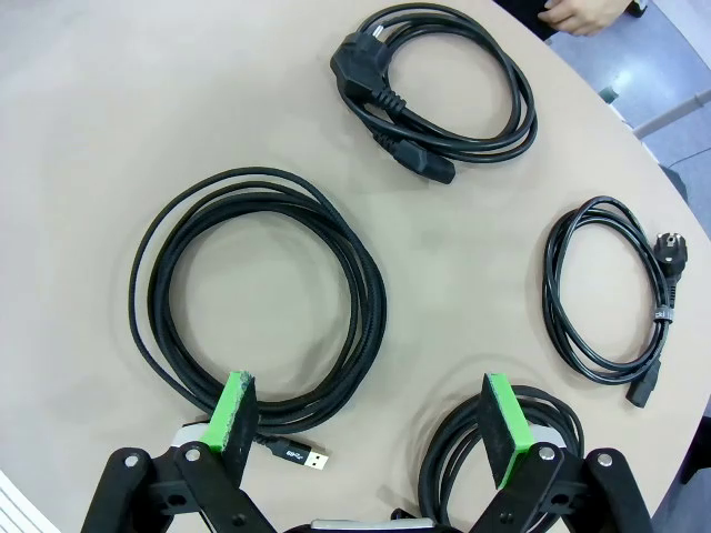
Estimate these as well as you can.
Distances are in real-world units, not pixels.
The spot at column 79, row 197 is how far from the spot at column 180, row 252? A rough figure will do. 0.09 meters
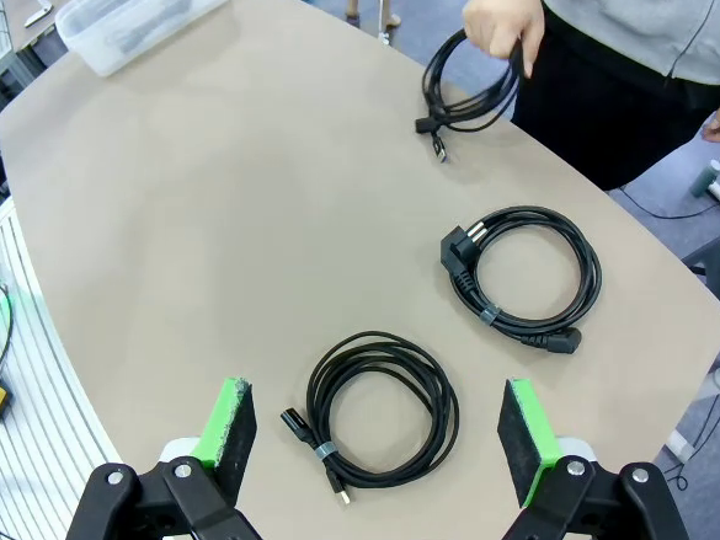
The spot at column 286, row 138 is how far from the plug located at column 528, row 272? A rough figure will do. 0.33 meters
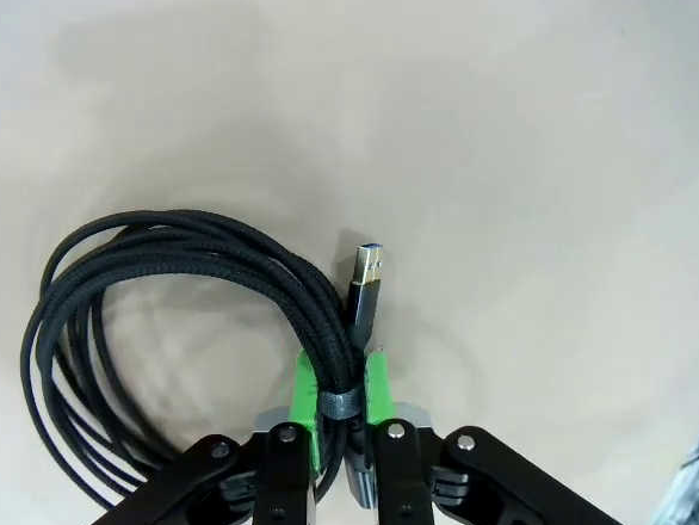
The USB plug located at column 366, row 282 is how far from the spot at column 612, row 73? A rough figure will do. 0.13 meters
